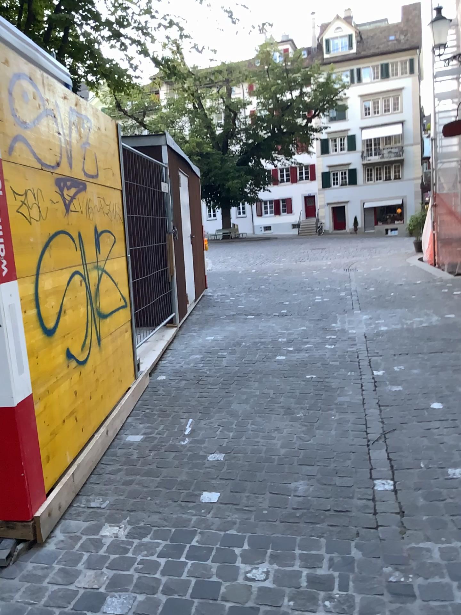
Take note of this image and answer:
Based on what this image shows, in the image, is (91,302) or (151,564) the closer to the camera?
(151,564)

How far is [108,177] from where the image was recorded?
3.52m

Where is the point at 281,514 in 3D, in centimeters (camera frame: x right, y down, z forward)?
(24, 100, 238)

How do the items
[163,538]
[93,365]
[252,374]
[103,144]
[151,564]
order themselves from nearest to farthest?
1. [151,564]
2. [163,538]
3. [93,365]
4. [103,144]
5. [252,374]

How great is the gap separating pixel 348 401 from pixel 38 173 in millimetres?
2554

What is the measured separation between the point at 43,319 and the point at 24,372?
341mm

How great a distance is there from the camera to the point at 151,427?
11.2 feet

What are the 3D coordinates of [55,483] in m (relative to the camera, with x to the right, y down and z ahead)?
(-0.82, 0.86, 2.40)

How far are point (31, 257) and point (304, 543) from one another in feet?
5.62

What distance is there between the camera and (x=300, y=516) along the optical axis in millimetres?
2352

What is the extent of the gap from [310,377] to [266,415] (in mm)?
828

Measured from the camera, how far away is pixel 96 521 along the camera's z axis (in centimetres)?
235

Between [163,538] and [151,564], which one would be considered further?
[163,538]

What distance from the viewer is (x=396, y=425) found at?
10.6 ft

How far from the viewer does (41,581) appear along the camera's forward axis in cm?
191

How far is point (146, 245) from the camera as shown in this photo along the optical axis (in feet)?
15.8

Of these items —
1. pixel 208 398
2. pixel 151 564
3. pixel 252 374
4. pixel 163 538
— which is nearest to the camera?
pixel 151 564

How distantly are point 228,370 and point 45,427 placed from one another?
7.47 ft

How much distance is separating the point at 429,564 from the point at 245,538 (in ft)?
2.41

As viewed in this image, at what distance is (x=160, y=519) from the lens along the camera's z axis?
7.75 feet

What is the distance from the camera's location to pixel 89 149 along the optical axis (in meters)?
3.19

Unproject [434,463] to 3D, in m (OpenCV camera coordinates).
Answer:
(1.09, 0.86, 2.70)
